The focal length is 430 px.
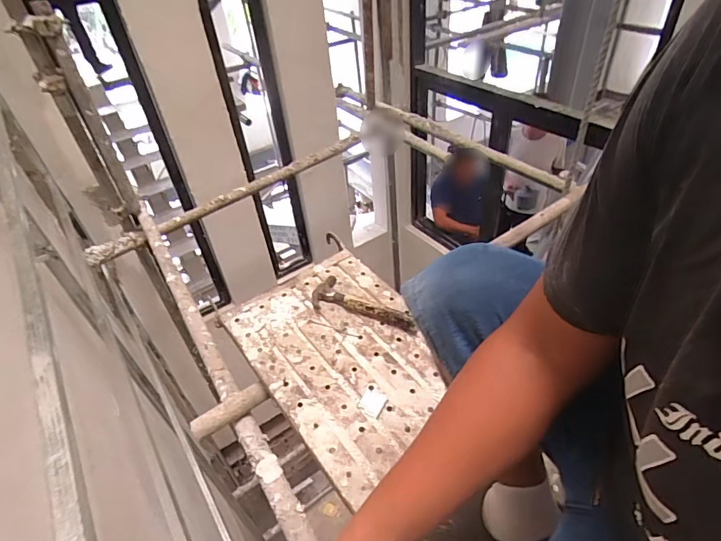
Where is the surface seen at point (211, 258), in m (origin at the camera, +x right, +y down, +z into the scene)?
(-0.854, -0.066, 2.494)

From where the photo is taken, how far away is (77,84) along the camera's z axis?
4.728 feet

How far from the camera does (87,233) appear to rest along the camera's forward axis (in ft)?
6.42

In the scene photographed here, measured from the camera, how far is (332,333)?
1.04m

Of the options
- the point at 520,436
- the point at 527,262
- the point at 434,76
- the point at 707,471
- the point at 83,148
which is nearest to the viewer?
the point at 707,471

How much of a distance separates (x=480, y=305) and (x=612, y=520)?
225 mm

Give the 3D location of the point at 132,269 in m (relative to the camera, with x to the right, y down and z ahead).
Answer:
(-1.151, -0.007, 2.192)

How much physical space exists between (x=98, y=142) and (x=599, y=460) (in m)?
1.78

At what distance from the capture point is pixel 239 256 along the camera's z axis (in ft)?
8.35

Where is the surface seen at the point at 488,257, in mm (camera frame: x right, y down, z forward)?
(141, -14, 480)

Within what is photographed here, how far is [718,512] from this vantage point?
0.823 ft

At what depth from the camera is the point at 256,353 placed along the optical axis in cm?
100.8

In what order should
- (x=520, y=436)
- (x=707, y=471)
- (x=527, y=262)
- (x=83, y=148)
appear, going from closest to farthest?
(x=707, y=471)
(x=520, y=436)
(x=527, y=262)
(x=83, y=148)

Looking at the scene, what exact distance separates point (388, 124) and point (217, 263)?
1.23 meters

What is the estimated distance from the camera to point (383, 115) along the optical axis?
7.075 feet

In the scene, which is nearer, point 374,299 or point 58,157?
point 374,299

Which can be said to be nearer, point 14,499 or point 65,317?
point 14,499

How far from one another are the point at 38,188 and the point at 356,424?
1.66 m

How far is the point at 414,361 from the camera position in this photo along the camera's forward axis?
3.170ft

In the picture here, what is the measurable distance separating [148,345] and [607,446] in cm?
245.1

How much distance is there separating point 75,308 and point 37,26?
85.8 centimetres

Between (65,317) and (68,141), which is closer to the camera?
(65,317)

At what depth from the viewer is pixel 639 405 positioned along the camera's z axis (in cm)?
30.7
